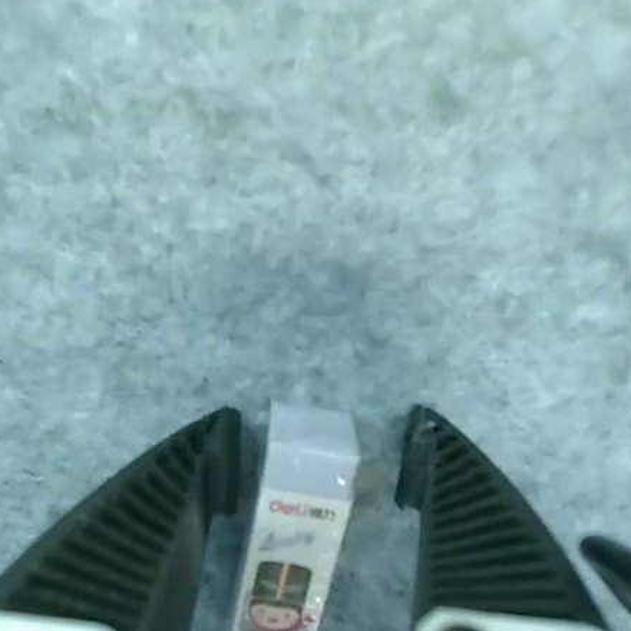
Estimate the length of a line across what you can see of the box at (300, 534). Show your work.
Physical span ~ 1.5 cm
Opposite edges: (252, 525), (342, 542)
Span in pixels = sqrt((342 - 252)**2 + (542 - 525)**2) = 92 px
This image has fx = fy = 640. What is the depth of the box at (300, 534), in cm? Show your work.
Distance from the camera = focal length * physical span / span in pixels = 640 * 1.5 / 92 = 10.4 cm
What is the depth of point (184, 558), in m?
0.095
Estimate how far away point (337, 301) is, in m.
0.113
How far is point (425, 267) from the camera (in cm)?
11.1
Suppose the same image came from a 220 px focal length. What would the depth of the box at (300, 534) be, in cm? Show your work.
Distance from the camera = focal length * physical span / span in pixels = 220 * 1.5 / 92 = 3.6 cm
